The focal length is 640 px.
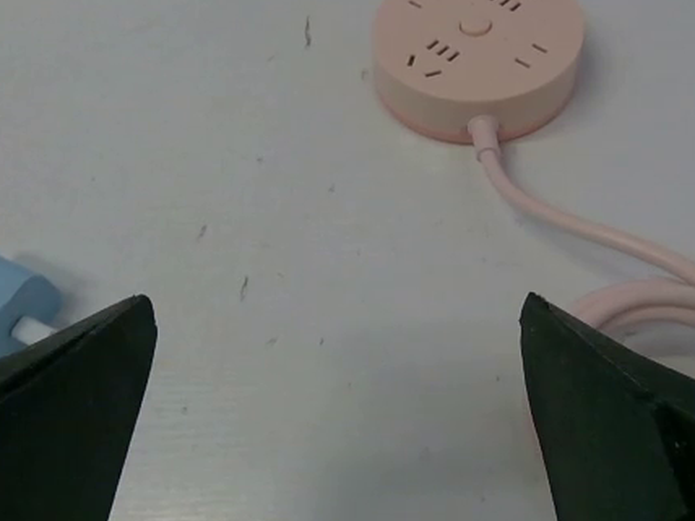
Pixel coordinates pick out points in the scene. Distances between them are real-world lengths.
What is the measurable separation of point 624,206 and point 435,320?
97mm

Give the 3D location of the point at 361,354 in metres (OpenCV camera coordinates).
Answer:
(0.005, 0.037, 0.251)

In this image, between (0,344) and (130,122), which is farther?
(130,122)

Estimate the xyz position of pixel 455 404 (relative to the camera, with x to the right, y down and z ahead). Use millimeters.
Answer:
(40, 53, 237)

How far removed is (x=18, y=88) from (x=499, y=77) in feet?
0.862

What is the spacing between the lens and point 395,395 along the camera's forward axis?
0.241m

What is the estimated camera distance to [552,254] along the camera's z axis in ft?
0.866

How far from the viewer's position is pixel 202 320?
0.874ft

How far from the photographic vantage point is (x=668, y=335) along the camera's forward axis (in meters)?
0.241

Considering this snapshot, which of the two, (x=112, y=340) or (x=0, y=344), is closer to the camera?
(x=112, y=340)

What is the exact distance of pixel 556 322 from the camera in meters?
0.124

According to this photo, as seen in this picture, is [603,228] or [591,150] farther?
[591,150]

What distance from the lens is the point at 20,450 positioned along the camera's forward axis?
0.095 meters

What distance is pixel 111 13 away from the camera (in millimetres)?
378

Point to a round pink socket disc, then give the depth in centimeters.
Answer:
(478, 47), 29.0 centimeters

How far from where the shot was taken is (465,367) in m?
0.244

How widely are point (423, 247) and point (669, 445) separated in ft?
0.648

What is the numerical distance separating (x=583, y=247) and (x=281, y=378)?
13.5 cm
